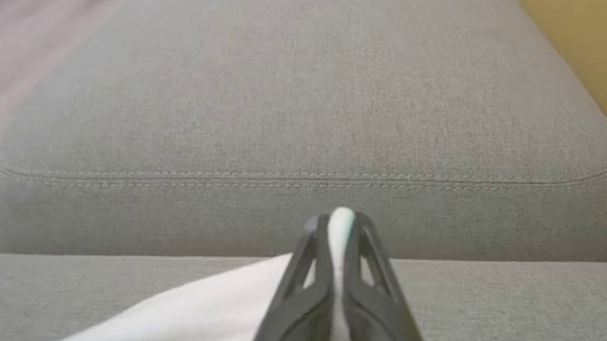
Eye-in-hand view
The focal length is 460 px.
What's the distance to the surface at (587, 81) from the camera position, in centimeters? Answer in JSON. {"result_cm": 47.9}
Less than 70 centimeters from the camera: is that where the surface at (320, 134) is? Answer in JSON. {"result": true}
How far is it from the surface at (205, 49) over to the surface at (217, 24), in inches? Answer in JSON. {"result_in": 2.2}
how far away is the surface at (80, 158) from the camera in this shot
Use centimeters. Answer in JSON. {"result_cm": 36.7}
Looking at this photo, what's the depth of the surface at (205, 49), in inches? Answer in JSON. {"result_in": 17.8}
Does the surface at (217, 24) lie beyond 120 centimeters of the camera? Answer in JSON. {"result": false}
